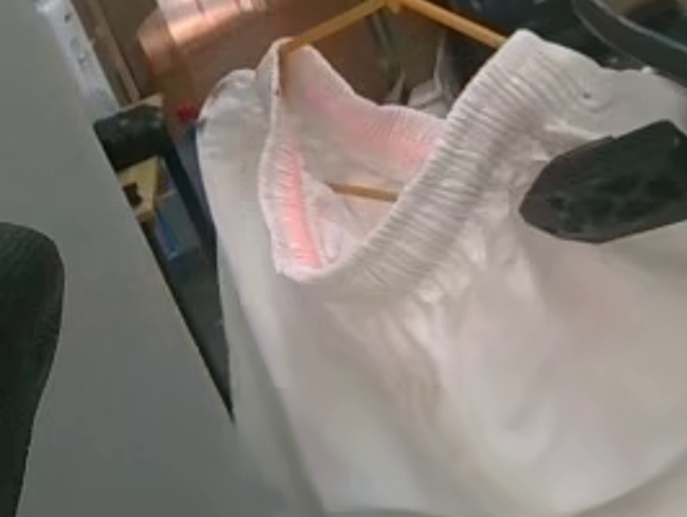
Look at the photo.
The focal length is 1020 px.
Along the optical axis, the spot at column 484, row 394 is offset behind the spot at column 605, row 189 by 7.3 cm.
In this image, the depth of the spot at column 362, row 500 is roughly 40.9 cm.
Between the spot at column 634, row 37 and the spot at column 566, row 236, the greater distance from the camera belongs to the spot at column 566, row 236.
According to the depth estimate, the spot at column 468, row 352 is 36.1 cm from the camera.
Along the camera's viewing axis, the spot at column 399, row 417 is 39.0 cm out.
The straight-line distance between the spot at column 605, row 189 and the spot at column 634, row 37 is 8.0 cm.
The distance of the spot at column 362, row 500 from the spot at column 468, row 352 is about 8.7 cm.
